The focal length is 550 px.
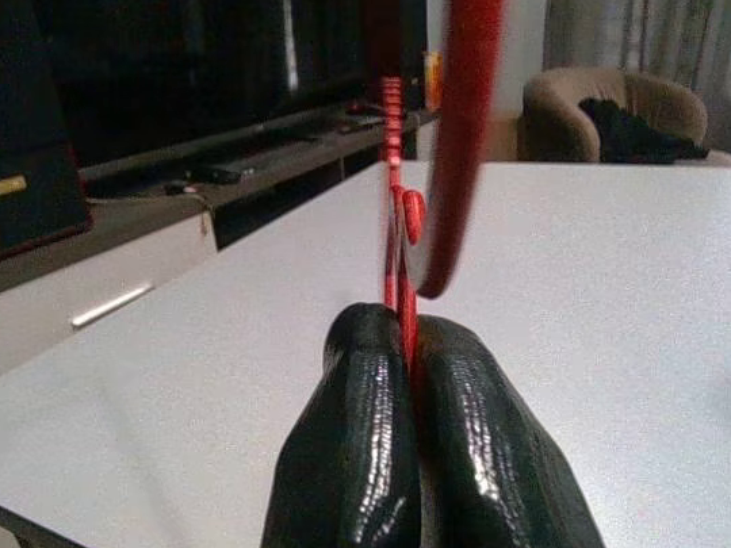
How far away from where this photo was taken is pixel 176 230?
1110mm

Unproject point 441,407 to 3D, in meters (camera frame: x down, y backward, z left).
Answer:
(0.017, -0.069, -0.010)

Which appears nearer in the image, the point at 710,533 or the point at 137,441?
the point at 710,533

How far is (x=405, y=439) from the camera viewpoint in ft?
0.208

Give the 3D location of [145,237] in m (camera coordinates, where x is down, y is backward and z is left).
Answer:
(-0.069, -1.051, 0.423)

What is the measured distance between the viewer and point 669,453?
0.252 metres

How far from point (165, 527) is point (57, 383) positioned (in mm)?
160

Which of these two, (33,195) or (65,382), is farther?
(33,195)

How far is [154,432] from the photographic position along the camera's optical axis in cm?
29.4

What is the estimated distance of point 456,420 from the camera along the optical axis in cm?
6.6

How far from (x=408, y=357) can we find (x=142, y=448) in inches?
9.80

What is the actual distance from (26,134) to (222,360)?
73.5 cm

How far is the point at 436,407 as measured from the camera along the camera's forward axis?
70 mm

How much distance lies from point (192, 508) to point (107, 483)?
50 mm

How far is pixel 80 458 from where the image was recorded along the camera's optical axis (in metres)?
0.282

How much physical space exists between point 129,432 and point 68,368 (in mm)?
100

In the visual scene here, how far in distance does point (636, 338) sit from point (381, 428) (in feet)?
1.072

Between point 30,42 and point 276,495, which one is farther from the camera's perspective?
point 30,42

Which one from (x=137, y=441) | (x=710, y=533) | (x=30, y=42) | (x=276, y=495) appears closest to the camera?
(x=276, y=495)

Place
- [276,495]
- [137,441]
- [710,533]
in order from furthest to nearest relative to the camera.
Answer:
[137,441] → [710,533] → [276,495]

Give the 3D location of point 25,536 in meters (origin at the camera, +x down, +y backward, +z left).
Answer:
(0.120, -0.248, 0.156)

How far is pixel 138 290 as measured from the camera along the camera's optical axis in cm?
104.8

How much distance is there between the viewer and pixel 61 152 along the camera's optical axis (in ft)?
3.020
